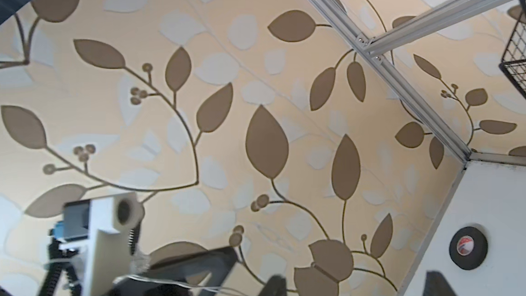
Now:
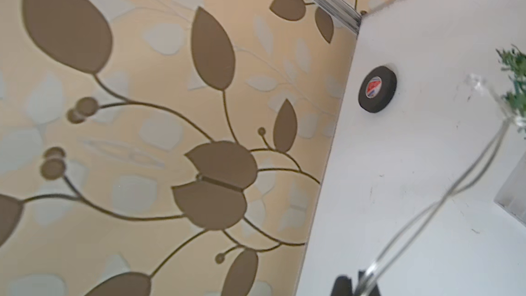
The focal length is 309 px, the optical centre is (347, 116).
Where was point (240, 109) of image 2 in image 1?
[353, 217]
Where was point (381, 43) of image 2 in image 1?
[483, 197]
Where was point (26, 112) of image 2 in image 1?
[232, 200]
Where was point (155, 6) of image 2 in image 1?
[318, 132]
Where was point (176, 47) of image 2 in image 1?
[323, 163]
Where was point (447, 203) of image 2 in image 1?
out of view
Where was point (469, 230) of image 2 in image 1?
out of view
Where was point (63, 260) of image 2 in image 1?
out of view
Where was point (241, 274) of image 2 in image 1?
out of view
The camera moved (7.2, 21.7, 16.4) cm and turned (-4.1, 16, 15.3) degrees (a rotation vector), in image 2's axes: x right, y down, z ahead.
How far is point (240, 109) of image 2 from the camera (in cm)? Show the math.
Match in image 1: (353, 217)
Lens distortion: small, but non-square pixels can throw off triangulation
Depth by eye ≈ 64.0 cm
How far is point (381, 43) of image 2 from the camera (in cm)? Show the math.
Match in image 1: (483, 197)
Lens distortion: small, but non-square pixels can throw off triangulation
Depth by eye ≈ 66.1 cm
